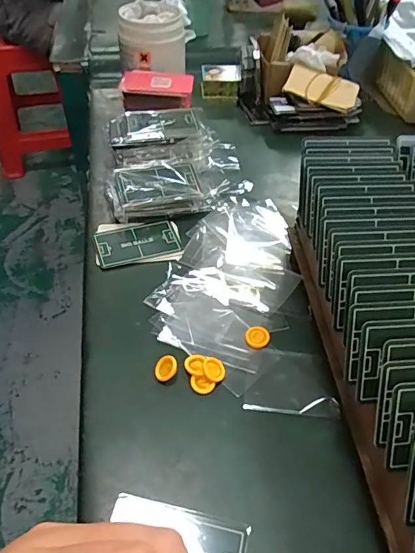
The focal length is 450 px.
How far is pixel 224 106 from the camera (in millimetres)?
706

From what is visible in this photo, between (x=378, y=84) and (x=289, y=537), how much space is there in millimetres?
700

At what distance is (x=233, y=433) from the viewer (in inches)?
13.06

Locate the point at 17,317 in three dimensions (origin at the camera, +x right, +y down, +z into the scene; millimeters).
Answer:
(-570, 125, 1350)

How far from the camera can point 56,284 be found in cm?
144.3

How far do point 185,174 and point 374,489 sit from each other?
35.6 cm

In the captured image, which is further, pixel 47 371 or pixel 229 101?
pixel 47 371

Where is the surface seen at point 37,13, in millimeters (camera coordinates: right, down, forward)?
(-554, -855, 1516)

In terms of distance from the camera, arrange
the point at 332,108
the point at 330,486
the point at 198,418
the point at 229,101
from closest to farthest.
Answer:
1. the point at 330,486
2. the point at 198,418
3. the point at 332,108
4. the point at 229,101

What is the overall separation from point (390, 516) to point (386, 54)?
67.6cm

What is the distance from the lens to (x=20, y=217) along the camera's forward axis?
168.5 centimetres

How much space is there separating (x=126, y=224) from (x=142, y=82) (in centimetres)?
25.2

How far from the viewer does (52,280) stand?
1.458 meters

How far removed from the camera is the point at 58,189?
176.1cm

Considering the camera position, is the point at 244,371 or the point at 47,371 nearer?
the point at 244,371

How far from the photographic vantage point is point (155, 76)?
0.630 meters

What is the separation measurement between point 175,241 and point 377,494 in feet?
0.978

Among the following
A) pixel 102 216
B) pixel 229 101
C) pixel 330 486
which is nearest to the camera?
pixel 330 486

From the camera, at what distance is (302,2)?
2.266ft

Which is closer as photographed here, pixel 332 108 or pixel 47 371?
pixel 332 108

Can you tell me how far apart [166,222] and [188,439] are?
243 mm

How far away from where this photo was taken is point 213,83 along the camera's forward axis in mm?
694

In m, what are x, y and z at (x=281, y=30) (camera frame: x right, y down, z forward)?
(0.109, -0.360, 0.681)
